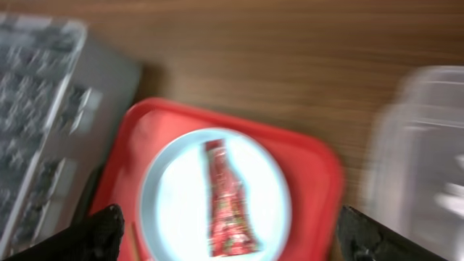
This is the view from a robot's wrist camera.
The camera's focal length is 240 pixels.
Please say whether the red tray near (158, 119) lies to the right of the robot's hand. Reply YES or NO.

NO

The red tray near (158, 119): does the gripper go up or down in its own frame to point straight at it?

Go down.

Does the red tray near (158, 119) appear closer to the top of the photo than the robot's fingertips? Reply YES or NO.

YES.

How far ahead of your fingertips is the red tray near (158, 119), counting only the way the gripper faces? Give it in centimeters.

24 centimeters more.

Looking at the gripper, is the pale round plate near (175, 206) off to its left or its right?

For the pale round plate near (175, 206), it's left.

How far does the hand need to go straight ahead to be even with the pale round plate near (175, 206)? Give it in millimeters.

159 millimeters or so.

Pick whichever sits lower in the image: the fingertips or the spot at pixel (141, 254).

The spot at pixel (141, 254) is lower in the image.

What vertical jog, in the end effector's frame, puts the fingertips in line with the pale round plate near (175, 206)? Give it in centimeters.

Go 14 centimeters down.

